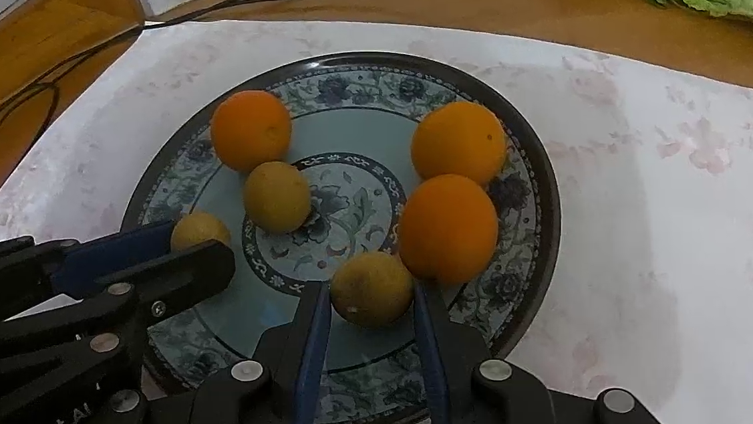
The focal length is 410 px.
which one closer to camera, the blue patterned plate or the orange at (x=449, y=228)? The orange
how wide the small brownish-yellow round fruit at (x=274, y=188) is? Approx. 26 millimeters
How far is the small brownish-yellow round fruit at (x=274, y=188) from the blue patterned plate at (x=357, y=107)? Approx. 69 millimeters
Need depth of the small brownish-yellow round fruit at (x=274, y=188) from the camera. Approx. 147 millimeters
